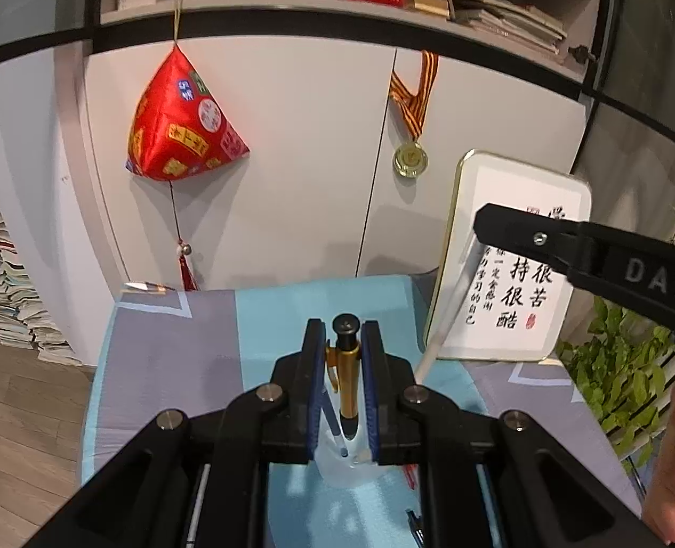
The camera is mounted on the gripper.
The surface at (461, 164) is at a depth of 31.0 centimetres.
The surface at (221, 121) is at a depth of 39.9 centimetres.
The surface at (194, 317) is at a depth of 37.8 centimetres.
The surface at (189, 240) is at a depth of 59.5 centimetres.
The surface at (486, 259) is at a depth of 33.5 centimetres.
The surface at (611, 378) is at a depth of 48.1 centimetres.
